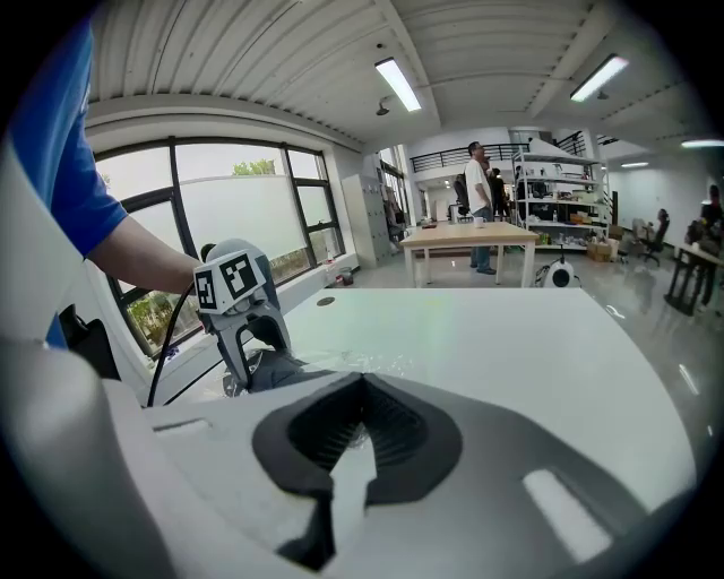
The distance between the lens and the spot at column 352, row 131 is 2.78 m.
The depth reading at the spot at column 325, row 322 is 0.42 m.
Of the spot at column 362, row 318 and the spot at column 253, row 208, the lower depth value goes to the spot at column 362, row 318.
